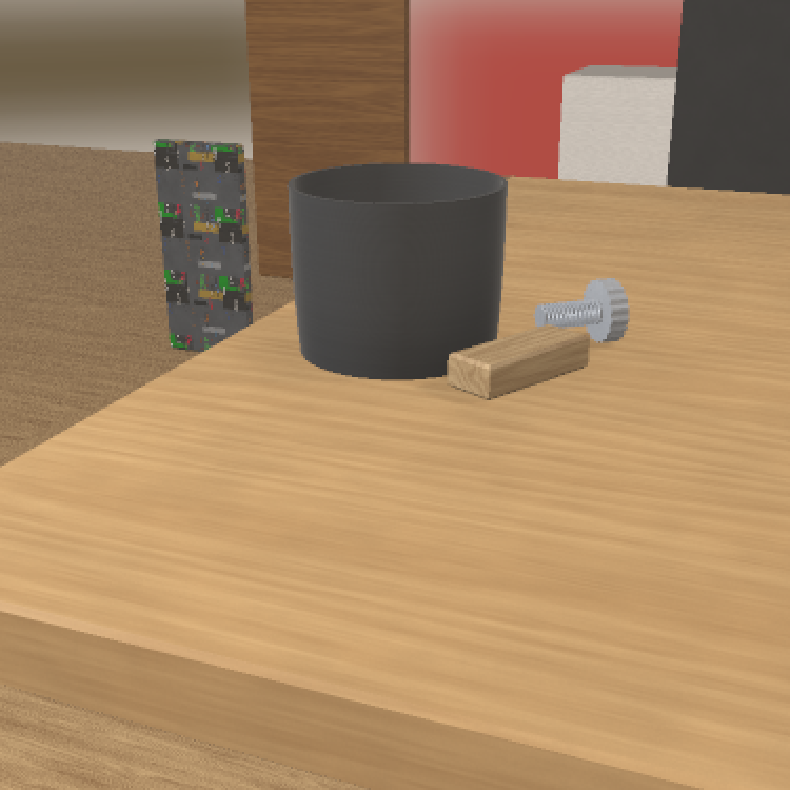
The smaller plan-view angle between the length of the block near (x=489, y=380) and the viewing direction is 49°.
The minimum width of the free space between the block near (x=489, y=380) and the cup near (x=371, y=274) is 0.008 metres.
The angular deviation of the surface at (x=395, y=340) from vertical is 4°.
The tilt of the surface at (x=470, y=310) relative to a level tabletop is 87°.
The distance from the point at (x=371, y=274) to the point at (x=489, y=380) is 0.064 metres.
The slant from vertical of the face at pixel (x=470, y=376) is 1°.
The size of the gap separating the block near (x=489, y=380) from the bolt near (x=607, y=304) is 0.005 metres.
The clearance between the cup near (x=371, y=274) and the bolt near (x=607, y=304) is 0.016 metres.
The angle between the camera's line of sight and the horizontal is 21°.
